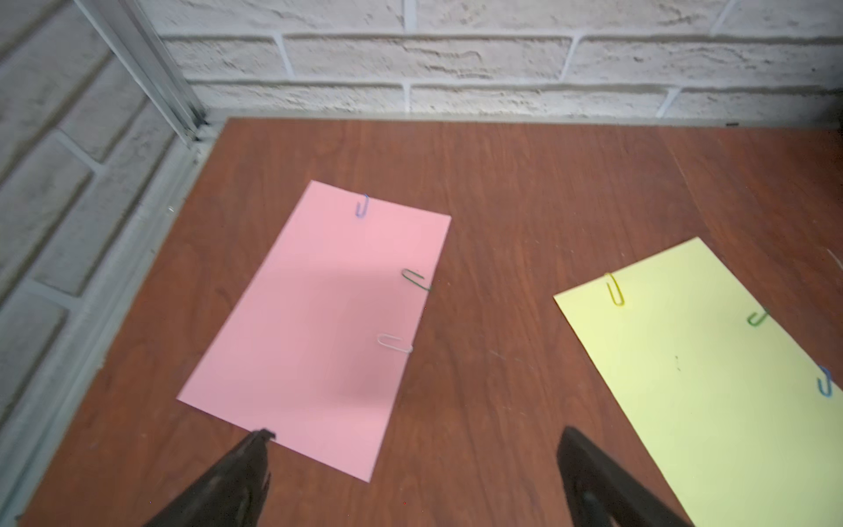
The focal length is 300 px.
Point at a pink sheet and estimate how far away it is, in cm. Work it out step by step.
Location: (315, 319)
Edges: (275, 433), (376, 199)
Size in pixels = √((376 − 275)² + (433 − 199)²) = 255 px
Real size ≈ 21.1 cm
Distance from the camera = focal length × real size / size in pixels = 300 × 21.1 / 255 = 24.8 cm
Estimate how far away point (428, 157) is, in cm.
33.9
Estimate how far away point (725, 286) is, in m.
0.251
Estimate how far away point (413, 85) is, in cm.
37.3
